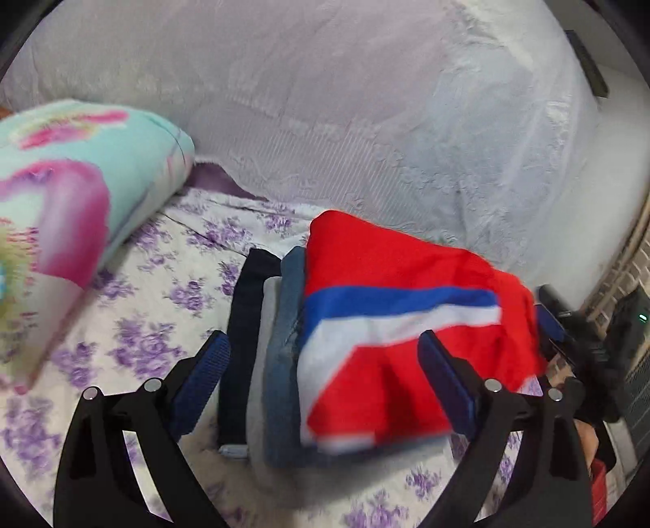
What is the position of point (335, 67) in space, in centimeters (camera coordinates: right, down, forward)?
(2.0, -32.5, 31.2)

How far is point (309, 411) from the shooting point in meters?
0.112

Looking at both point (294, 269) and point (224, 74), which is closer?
point (294, 269)

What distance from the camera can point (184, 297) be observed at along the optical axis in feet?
0.838

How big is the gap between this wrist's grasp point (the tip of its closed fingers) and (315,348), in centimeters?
1.3

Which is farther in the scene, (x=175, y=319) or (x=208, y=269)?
(x=208, y=269)

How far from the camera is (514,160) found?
0.393 metres

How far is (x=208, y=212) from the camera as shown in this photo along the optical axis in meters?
0.369

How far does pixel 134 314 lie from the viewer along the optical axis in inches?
7.75

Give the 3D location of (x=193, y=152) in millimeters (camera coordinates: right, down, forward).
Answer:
(-217, -193, 351)

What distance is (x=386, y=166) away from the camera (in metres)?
0.403

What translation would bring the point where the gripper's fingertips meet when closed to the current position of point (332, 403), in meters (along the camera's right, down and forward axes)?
(0.005, 0.035, -0.016)

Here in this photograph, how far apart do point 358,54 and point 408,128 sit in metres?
0.158

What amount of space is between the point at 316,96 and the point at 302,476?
46.6 centimetres

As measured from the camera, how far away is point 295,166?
407mm

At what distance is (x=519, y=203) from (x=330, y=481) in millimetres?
661

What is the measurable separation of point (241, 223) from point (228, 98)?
216 mm

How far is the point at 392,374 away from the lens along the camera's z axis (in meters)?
0.134

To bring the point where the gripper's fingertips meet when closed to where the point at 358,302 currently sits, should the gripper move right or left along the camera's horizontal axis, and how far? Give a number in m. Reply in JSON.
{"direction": "right", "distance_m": 0.023}

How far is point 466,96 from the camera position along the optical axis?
1.099 feet

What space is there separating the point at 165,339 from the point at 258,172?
0.317 metres

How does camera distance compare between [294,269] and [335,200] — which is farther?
[335,200]

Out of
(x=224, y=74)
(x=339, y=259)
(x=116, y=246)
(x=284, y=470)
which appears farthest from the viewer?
(x=224, y=74)

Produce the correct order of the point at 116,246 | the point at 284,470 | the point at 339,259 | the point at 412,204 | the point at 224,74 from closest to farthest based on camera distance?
the point at 284,470, the point at 339,259, the point at 116,246, the point at 224,74, the point at 412,204

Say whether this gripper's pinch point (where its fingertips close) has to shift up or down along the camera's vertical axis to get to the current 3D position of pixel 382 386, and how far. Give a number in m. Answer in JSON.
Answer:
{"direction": "down", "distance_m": 0.033}

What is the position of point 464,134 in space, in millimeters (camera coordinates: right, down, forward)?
(268, -251, 369)

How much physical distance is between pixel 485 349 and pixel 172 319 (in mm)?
295
